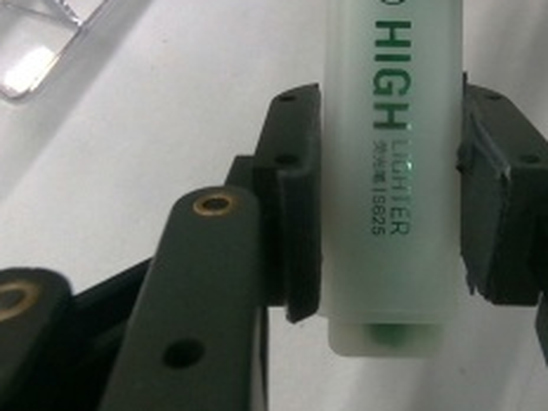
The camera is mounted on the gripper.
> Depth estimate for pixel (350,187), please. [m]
0.081
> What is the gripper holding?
A highlighter
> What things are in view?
A highlighter, a black gripper and part of a clear, transparent object are visible on or above a white surface.
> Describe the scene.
A black two-jawed gripper has a pale, translucent highlighter with green lettering between its jaws. Behind it is a plain white surface, with part of a clear, transparent object in the top left corner.
